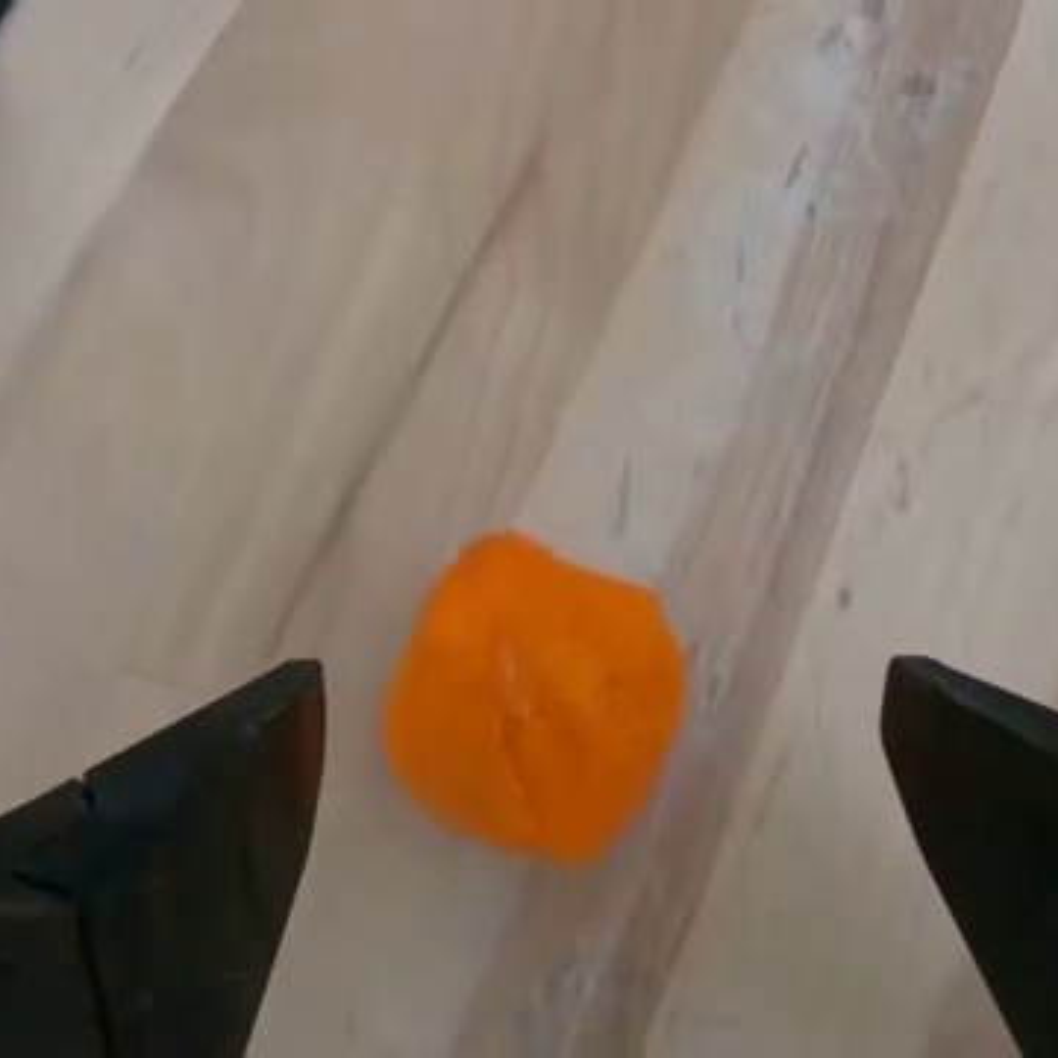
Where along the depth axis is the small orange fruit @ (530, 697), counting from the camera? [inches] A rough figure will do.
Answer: 4
